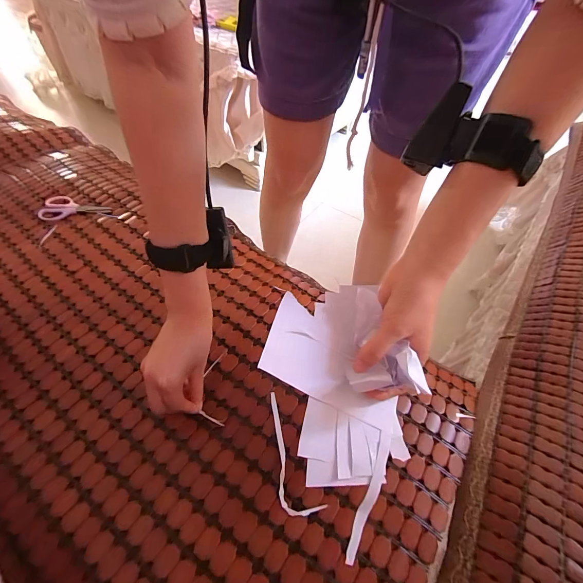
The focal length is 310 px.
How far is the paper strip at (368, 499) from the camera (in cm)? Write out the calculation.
Edge pixels: (388, 435), (349, 566)
Real span ≈ 11.6 cm
Span in the image = √((388 - 349)² + (566 - 435)²) = 137 px
Depth = focal length × real span / span in the image = 310 × 11.6 / 137 = 26.2 cm
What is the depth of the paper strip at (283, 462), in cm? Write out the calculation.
Edge pixels: (270, 394), (323, 510)
Real span ≈ 13.6 cm
Span in the image = √((323 - 270)² + (510 - 394)²) = 128 px
Depth = focal length × real span / span in the image = 310 × 13.6 / 128 = 32.9 cm
